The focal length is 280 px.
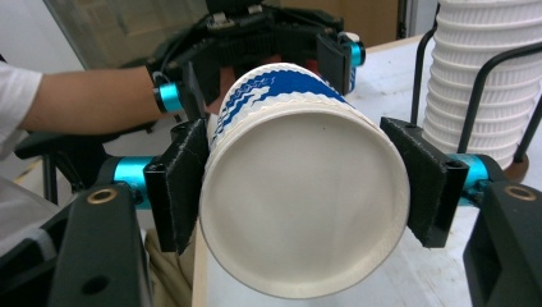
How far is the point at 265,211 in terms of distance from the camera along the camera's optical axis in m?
0.078

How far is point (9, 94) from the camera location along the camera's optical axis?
324 mm

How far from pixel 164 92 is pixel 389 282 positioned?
19.9cm

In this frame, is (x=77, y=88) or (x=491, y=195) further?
(x=77, y=88)

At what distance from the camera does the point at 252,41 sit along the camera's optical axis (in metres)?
0.193

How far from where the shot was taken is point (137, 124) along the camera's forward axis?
1.262ft

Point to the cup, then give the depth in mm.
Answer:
(301,211), 78 mm

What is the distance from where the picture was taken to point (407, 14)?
5.952ft

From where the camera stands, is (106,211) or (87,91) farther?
(87,91)

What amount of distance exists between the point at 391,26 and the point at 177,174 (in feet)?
6.850

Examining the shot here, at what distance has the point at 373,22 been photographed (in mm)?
1794

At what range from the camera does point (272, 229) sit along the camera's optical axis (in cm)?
8.0

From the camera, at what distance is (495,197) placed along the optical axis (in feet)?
0.203

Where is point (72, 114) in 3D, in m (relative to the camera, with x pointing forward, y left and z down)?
(0.350, 0.252, -0.049)

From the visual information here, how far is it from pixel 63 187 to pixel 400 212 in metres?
1.827

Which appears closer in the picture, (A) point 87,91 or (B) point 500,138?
(B) point 500,138

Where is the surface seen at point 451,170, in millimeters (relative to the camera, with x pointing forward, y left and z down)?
(69, -45, 4)

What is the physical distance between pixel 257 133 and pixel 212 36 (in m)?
0.148
